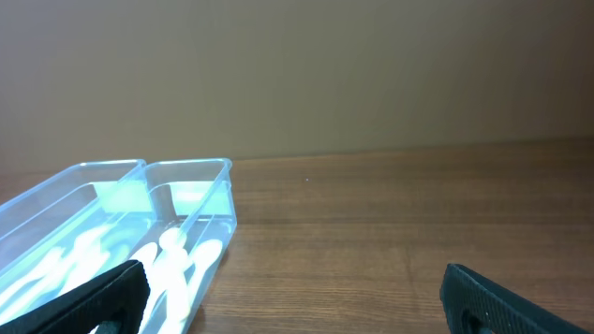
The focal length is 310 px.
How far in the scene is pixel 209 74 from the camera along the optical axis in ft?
1.910

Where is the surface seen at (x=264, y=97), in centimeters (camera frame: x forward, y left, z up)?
(59.2, 6.3, 13.5)

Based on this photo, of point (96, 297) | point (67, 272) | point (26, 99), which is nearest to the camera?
point (96, 297)

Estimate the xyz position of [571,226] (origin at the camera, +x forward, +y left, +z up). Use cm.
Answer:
(36.2, -32.8, -7.1)

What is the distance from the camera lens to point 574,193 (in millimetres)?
421

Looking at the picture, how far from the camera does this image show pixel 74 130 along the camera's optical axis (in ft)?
2.218

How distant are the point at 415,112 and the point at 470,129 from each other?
11.1cm

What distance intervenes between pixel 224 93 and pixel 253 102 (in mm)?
60

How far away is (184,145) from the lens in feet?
2.174

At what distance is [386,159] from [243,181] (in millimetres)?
273

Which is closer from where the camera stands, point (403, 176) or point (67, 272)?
point (67, 272)

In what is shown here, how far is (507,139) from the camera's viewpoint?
0.580 metres

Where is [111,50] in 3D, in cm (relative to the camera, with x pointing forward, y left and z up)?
(58.1, 36.1, 22.6)

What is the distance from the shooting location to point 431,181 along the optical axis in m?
0.491

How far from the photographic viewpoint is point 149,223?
0.466 m

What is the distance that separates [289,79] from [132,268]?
52.2 cm

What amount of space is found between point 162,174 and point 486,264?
419 mm

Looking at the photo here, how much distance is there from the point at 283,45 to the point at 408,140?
303 mm

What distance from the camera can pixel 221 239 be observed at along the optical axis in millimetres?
408

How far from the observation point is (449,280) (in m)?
0.092

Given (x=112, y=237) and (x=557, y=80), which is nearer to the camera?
(x=112, y=237)

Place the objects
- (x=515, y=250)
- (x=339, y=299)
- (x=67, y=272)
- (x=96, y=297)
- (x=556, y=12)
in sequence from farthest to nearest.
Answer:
(x=556, y=12)
(x=67, y=272)
(x=515, y=250)
(x=339, y=299)
(x=96, y=297)

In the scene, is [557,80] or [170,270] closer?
[170,270]
